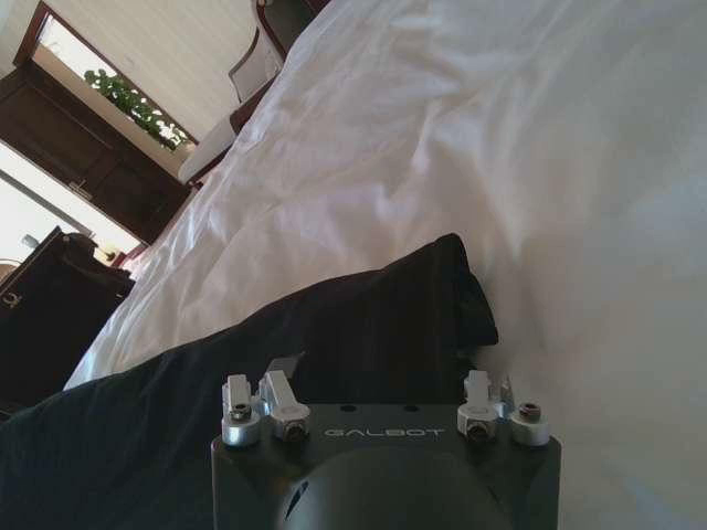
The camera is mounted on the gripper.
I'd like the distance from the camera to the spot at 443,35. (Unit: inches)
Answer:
20.2 inches
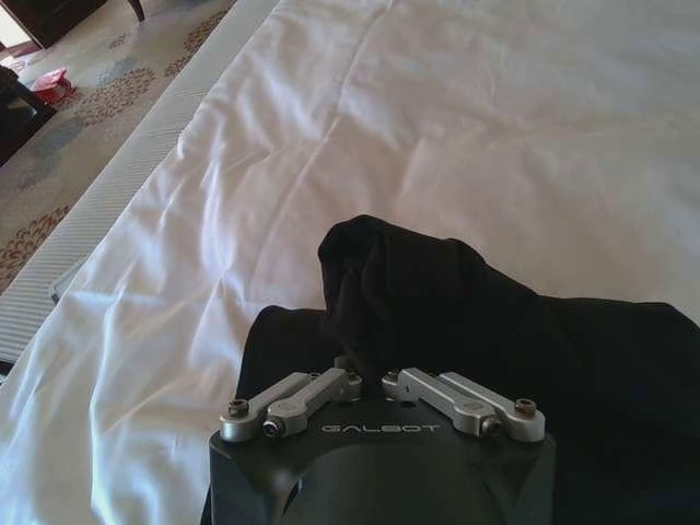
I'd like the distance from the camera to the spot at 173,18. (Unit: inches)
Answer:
123.0 inches
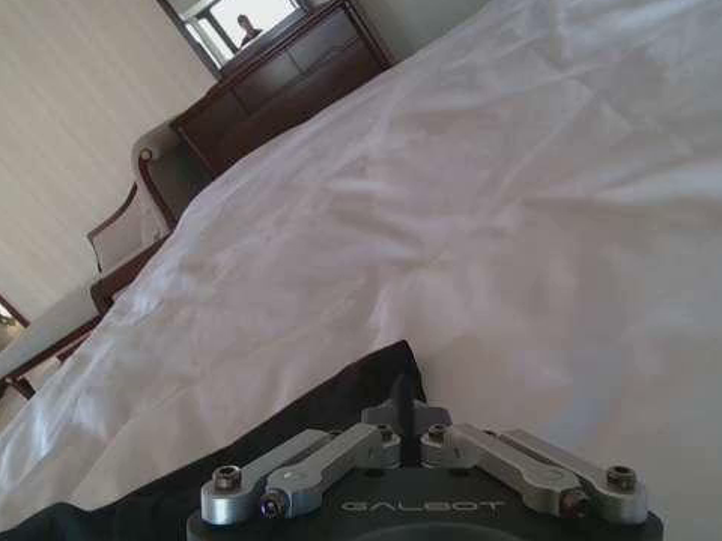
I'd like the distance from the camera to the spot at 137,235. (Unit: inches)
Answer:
154.0 inches
